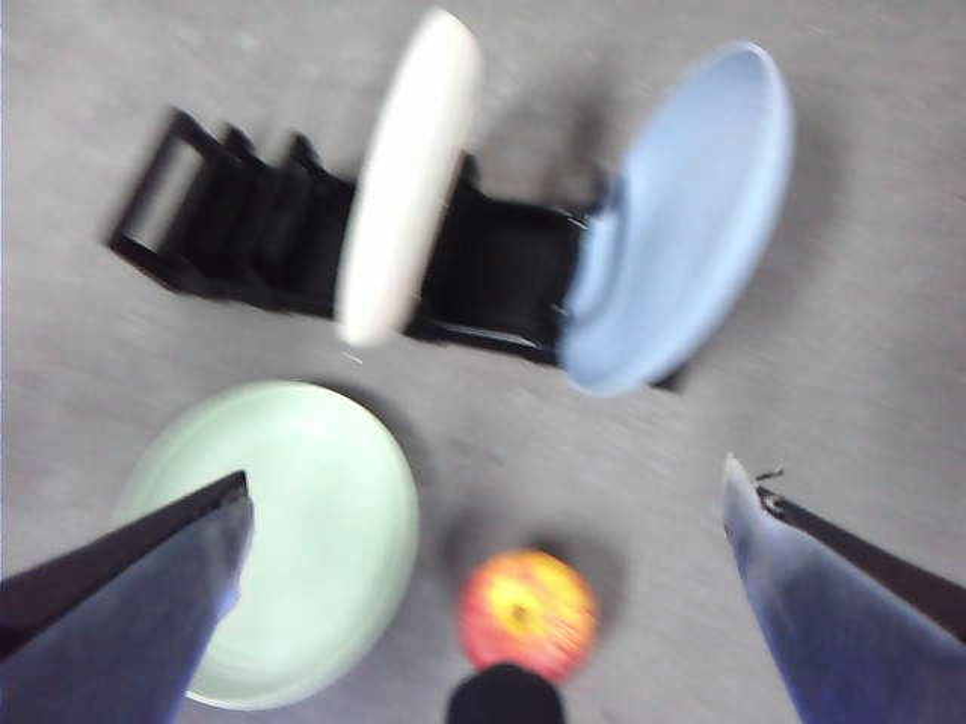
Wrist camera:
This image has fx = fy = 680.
Please report the distance between the lens and the apple at x=529, y=607. Answer in a sentence.
That's 0.352 metres.
how far left right up down to get on the green plate at x=326, y=572
Reply in plain English.
0.106 metres to the left and 0.209 metres down to line up with the green plate at x=326, y=572.
Give me the in-plane correction for aiming the gripper at the apple at x=529, y=607. Reply in plain English.
0.018 metres to the right and 0.174 metres down in the gripper's own frame.
Teleop check — nudging the hand 0.1 metres forward, would it still be short of the green plate at x=326, y=572?
Yep.
